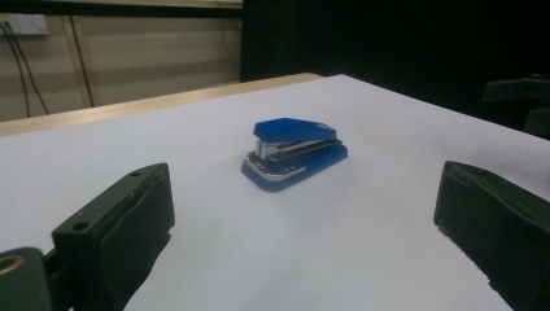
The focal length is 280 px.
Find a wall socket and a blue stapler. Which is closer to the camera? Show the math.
Wall socket: pixel (27, 23), depth ≈ 104.1 cm
Blue stapler: pixel (298, 148), depth ≈ 30.8 cm
Comparison: 30.8 < 104.1
Closer: blue stapler
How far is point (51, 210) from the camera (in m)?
0.228
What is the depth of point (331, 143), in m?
0.341
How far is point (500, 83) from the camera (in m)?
0.338
